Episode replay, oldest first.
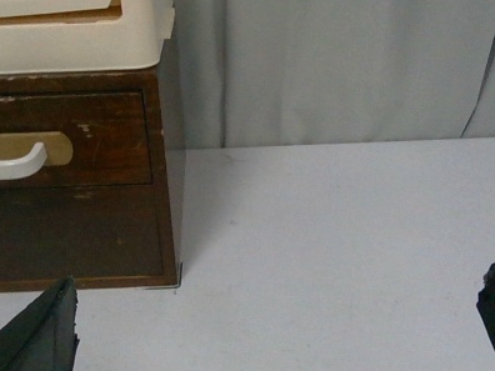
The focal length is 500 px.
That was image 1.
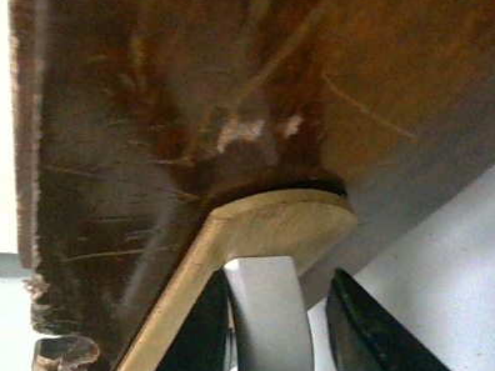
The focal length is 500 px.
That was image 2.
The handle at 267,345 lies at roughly 9.0 cm from the camera.
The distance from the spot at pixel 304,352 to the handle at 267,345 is 0.7 cm.
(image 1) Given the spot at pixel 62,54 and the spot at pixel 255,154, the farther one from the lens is the spot at pixel 255,154.
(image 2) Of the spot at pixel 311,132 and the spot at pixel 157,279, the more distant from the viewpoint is the spot at pixel 157,279.
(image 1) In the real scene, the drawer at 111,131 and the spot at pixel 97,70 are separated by 4.8 cm, point to point.
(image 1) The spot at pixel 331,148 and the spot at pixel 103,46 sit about 42.6 cm from each other.
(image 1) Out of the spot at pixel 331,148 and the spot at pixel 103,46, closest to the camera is the spot at pixel 103,46.
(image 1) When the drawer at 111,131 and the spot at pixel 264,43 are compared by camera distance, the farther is the spot at pixel 264,43.
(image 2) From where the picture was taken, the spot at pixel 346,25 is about 6.1 cm away.
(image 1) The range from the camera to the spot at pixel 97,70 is 35.1 cm.
